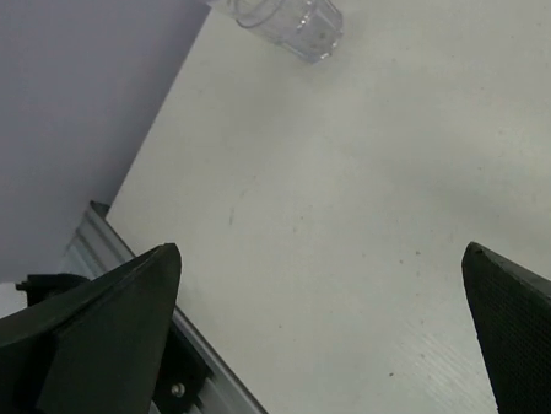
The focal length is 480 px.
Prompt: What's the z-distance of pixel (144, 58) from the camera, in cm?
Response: 72.5 centimeters

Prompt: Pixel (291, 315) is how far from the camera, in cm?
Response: 44.6 centimeters

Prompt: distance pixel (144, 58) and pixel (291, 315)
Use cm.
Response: 47.2 centimeters

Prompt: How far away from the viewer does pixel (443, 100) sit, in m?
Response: 0.392 meters

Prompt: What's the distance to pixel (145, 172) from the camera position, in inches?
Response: 27.7 inches

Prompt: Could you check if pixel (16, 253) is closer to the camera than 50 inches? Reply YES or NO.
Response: YES

